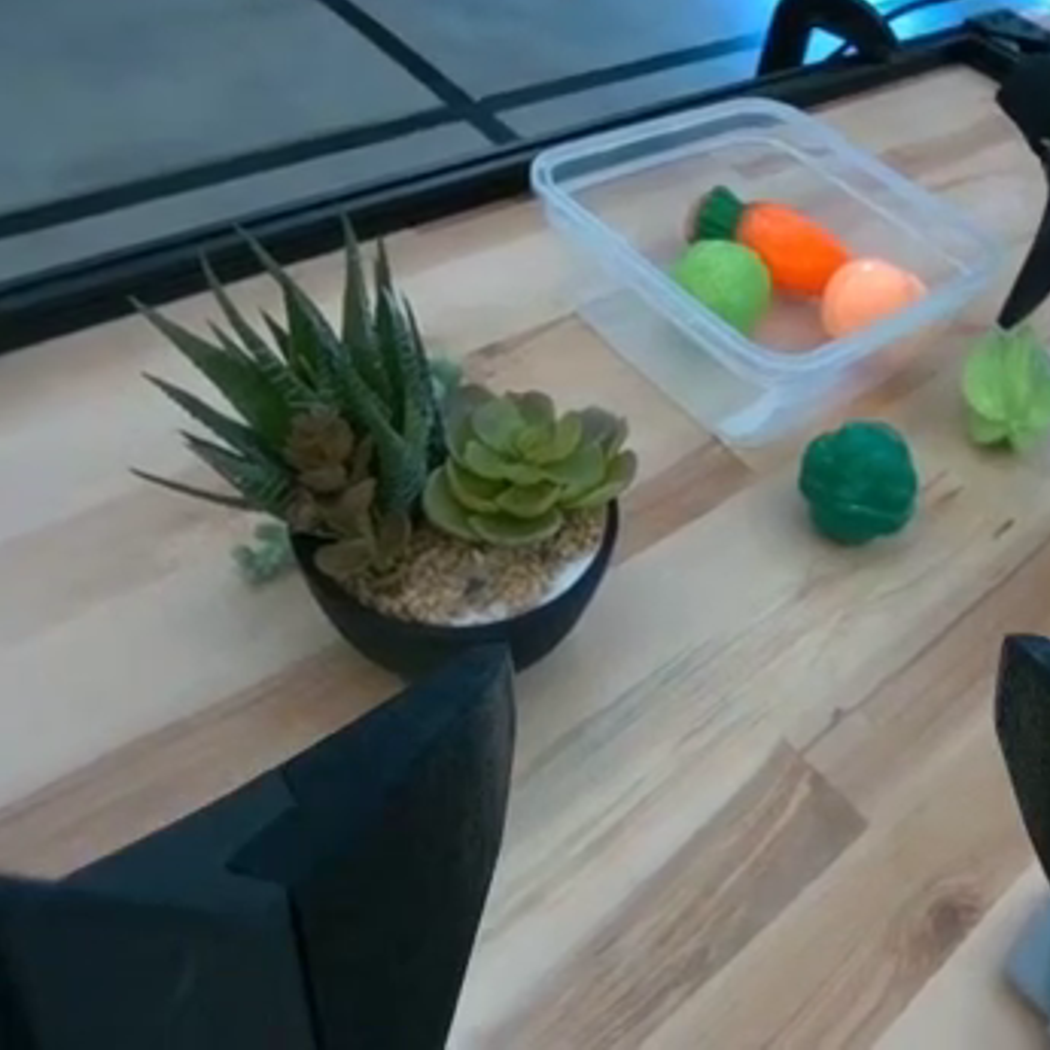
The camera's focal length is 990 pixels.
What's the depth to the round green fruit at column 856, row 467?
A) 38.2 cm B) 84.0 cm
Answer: A
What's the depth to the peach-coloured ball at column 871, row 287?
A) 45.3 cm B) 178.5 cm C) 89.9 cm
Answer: A
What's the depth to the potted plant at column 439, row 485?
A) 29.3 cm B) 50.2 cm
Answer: A
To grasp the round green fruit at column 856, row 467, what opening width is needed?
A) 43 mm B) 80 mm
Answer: A
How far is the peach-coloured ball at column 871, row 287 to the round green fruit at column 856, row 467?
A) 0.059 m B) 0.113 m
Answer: B
